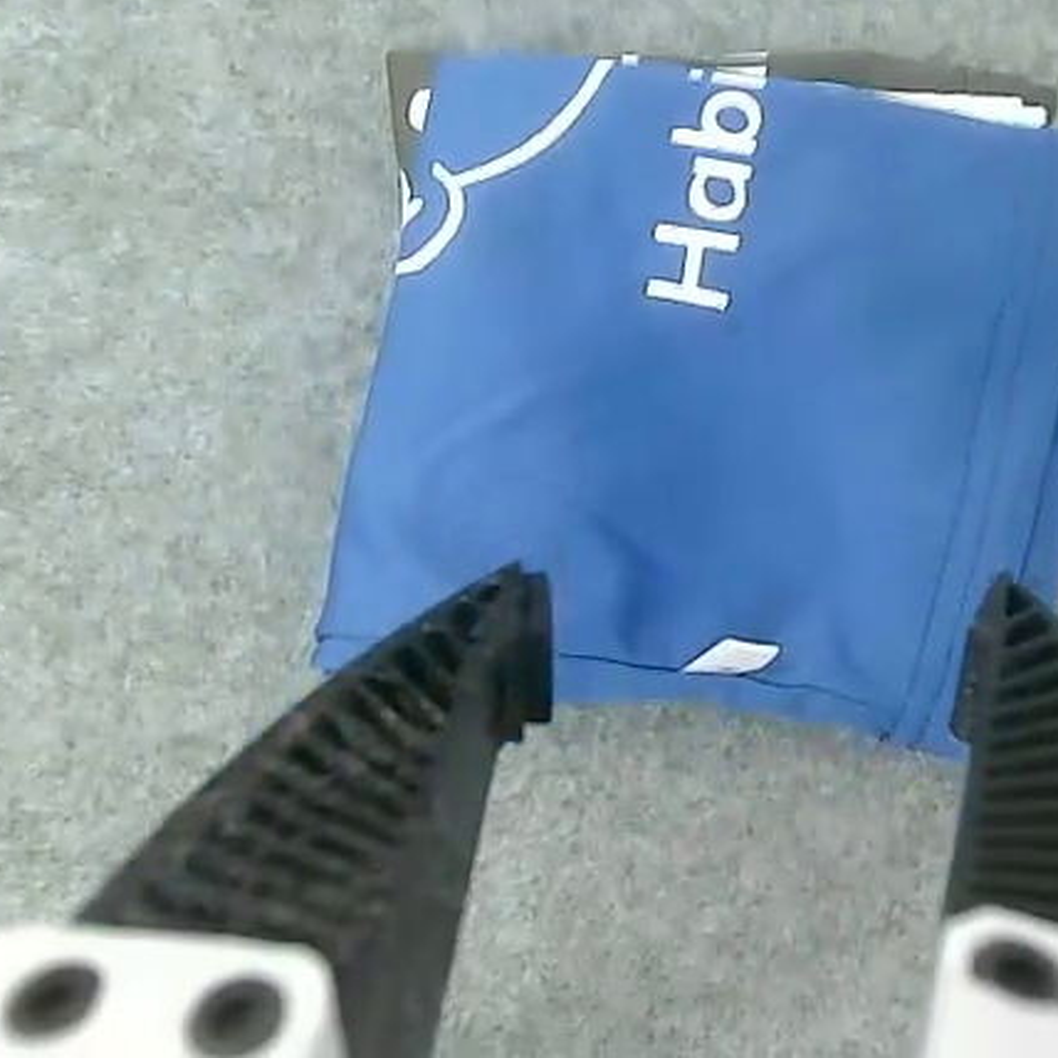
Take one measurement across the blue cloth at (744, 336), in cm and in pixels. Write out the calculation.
Actual size ≈ 14.2 cm
Edges: (695, 698), (780, 79)
Size in the image = √((780 - 695)² + (698 - 79)²) = 625 px
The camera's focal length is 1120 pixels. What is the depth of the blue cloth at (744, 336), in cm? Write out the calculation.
Distance from the camera = focal length × actual size / size in the image = 1120 × 14.2 / 625 = 25.4 cm
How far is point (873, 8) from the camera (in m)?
0.318
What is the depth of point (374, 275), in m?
0.297
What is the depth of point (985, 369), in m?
0.253
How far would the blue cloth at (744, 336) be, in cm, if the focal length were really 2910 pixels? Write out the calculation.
Distance from the camera = focal length × actual size / size in the image = 2910 × 14.2 / 625 = 66.1 cm
